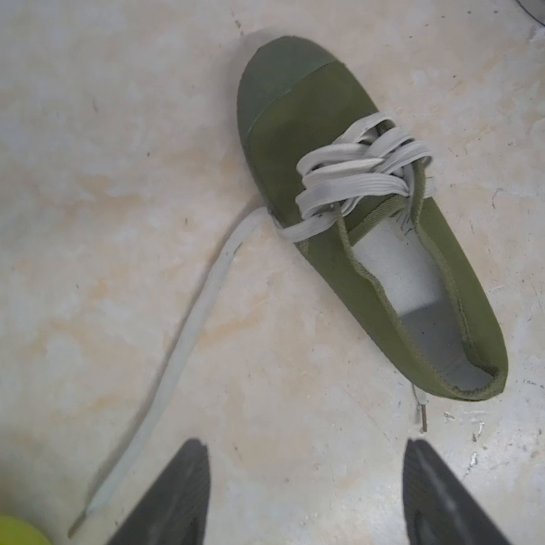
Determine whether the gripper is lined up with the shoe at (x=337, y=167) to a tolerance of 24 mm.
no

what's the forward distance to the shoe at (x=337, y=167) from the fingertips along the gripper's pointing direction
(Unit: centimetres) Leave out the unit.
13.3

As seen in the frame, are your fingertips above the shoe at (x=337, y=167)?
no

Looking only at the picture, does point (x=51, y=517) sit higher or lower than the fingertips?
lower

